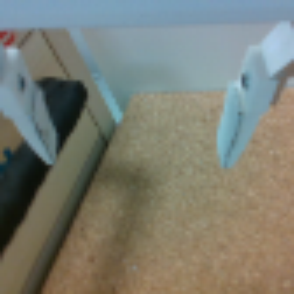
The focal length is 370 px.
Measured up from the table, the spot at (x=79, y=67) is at one hundred millimetres.
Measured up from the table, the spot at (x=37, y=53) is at one hundred fifty-seven millimetres.
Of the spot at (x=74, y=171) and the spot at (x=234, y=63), the spot at (x=234, y=63) is higher.
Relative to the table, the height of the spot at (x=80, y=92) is one hundred fifty millimetres.
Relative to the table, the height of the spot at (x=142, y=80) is twenty-two millimetres.
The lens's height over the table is three hundred thirty-six millimetres.
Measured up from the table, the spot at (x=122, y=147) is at zero millimetres.
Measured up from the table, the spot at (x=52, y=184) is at forty-two millimetres.
